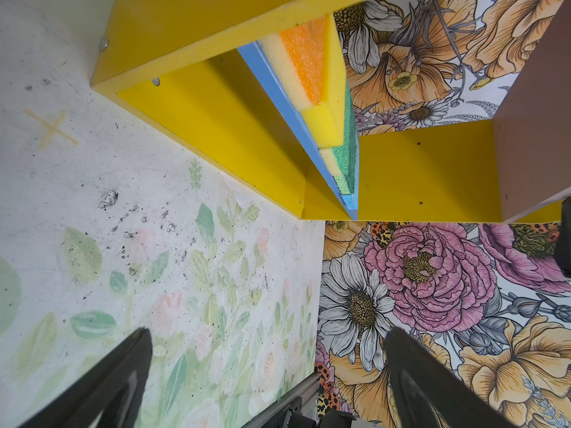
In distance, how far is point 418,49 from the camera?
1.838ft

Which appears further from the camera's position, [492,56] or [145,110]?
[492,56]

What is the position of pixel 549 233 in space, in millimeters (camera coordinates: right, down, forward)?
(742, 50, 735)

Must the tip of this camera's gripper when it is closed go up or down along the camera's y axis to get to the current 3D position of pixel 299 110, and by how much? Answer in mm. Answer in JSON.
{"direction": "up", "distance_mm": 127}

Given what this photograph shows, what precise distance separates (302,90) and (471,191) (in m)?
0.483

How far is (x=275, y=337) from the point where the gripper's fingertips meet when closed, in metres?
0.447

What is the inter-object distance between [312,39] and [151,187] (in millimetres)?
189

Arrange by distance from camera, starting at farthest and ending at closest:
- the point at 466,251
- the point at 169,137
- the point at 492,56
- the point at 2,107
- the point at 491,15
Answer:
the point at 466,251, the point at 492,56, the point at 491,15, the point at 169,137, the point at 2,107

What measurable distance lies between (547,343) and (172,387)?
2.959ft

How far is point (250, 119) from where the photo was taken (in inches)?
14.87

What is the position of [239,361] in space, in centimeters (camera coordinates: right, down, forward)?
(-7.4, 21.6, 38.0)

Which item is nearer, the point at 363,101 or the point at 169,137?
the point at 169,137

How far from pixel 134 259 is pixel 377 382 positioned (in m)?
0.828

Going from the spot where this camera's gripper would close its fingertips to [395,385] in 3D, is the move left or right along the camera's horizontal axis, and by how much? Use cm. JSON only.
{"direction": "right", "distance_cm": 4.8}

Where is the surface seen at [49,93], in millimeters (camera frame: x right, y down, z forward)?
(-166, -79, 155)

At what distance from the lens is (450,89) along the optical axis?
65.2 centimetres

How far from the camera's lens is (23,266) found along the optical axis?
146mm

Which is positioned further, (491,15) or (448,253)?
(448,253)

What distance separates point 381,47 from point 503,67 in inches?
11.24

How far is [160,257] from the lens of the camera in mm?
243

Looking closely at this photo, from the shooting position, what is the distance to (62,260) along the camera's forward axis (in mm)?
165

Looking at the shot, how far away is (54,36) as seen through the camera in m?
0.156

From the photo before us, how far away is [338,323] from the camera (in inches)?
33.74

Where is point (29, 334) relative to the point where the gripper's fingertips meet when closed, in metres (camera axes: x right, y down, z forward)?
(-0.162, 0.027, 0.054)

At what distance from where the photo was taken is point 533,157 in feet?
1.203

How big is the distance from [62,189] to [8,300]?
0.236 ft

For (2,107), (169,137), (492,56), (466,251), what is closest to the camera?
(2,107)
